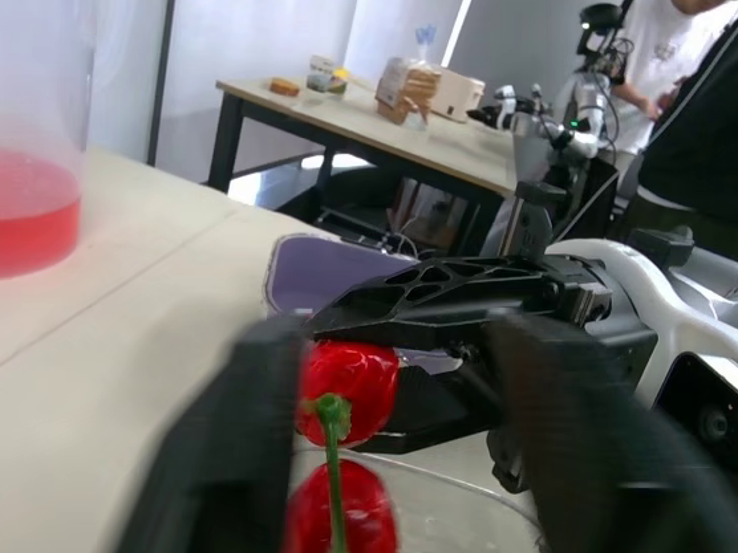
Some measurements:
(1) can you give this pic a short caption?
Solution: robot arms at work by a pale table
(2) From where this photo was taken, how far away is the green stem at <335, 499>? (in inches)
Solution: 4.1
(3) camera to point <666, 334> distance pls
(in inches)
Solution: 5.3
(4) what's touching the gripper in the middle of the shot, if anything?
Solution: a shiny red thing with a green stem
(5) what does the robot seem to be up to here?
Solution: handling produce over a clear container
